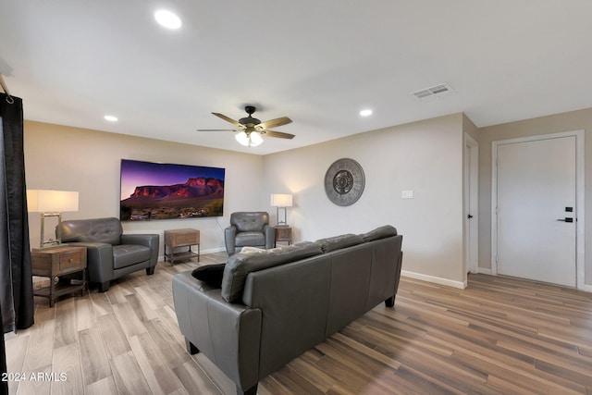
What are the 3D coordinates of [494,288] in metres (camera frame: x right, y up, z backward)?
(2.72, -1.24, -3.31)

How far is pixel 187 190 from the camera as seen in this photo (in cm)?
498

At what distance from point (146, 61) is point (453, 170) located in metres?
3.71

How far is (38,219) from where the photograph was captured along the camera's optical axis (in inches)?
145

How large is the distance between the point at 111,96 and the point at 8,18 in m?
1.22

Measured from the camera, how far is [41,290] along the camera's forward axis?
2.86 metres

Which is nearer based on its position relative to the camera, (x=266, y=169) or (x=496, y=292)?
(x=496, y=292)

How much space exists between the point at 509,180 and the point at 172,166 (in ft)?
19.2

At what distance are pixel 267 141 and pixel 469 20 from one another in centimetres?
368

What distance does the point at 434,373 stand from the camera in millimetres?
1702

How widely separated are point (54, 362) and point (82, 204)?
3.05 metres

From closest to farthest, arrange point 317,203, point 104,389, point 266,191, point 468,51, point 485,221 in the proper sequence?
1. point 104,389
2. point 468,51
3. point 485,221
4. point 317,203
5. point 266,191

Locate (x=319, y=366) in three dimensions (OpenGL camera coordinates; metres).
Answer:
(0.17, -1.23, -1.76)

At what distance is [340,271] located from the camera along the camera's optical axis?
77.0 inches

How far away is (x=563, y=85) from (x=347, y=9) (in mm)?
2641

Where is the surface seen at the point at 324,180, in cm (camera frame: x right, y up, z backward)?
(57, 34, -490)

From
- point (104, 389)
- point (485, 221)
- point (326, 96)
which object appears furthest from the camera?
point (485, 221)

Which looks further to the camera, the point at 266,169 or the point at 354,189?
the point at 266,169

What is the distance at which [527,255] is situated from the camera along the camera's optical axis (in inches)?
142

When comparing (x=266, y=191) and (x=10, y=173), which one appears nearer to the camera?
(x=10, y=173)

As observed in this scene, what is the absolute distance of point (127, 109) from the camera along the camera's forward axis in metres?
3.17

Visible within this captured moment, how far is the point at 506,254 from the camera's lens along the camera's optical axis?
3.77m

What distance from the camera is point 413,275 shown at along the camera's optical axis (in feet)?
12.2
